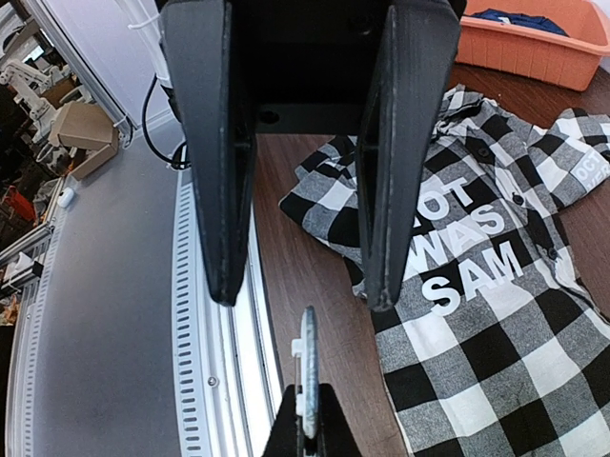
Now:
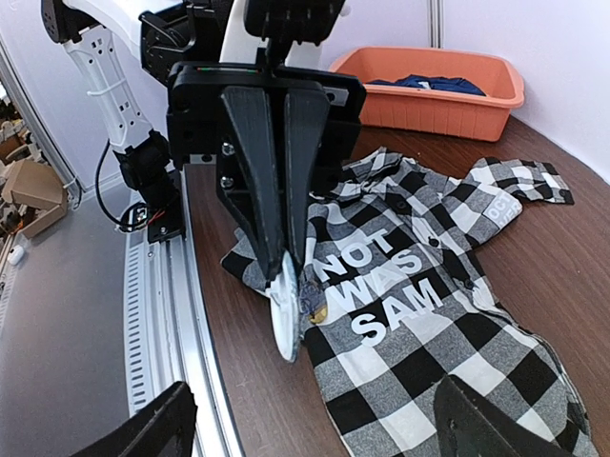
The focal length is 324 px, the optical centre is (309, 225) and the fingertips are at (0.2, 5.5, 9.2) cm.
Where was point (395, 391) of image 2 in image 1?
[461, 371]
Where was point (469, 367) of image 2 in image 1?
[544, 353]
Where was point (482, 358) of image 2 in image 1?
[559, 345]
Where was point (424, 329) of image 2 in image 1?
[502, 303]
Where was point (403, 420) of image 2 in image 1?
[465, 404]
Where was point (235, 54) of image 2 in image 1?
out of view
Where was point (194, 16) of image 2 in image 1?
out of view
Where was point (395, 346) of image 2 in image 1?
[468, 318]
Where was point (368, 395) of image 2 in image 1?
[432, 372]
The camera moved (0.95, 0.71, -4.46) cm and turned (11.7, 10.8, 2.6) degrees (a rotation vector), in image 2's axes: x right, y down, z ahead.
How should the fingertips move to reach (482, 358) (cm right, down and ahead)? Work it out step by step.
Match in image 1: (559, 345)
Lens distortion: large, but it has little effect on this depth
Corrected for the turn = (559, 345) rotated by (-11.7, -10.8, -2.6) degrees = (497, 397)
Disparity in y = 397 - 358 = 39 px
Pixels from centre = 397 - 225 = 172 px
Depth = (focal length × move down - pixels from centre × move ahead) / disparity = (324 × 0.71 - 172 × (-4.46)) / 39 = (230.04 - (-767.12)) / 39 = 997.16 / 39 = 25.6 cm
Right of the camera ≈ 16.2 cm
Down from the camera ≈ 12.4 cm
From the fingertips = (right, down, depth) - fingertips = (16.2, 12.4, 25.6) - (0.2, 5.5, 9.2) = (16.0, 6.9, 16.4) cm
Is that point where the fingertips would close? no
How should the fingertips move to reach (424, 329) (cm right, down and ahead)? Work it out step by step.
Match in image 1: (502, 303)
Lens distortion: large, but it has little effect on this depth
Corrected for the turn = (502, 303) rotated by (-11.7, -10.8, -2.6) degrees = (441, 359)
Disparity in y = 359 - 329 = 30 px
Pixels from centre = 359 - 225 = 134 px
Depth = (focal length × move down - pixels from centre × move ahead) / disparity = (324 × 0.71 - 134 × (-4.46)) / 30 = (230.04 - (-597.64)) / 30 = 827.68 / 30 = 27.6 cm
Right of the camera ≈ 10.6 cm
Down from the camera ≈ 9.6 cm
From the fingertips = (right, down, depth) - fingertips = (10.6, 9.6, 27.6) - (0.2, 5.5, 9.2) = (10.4, 4.1, 18.4) cm
Is that point where the fingertips would close? no
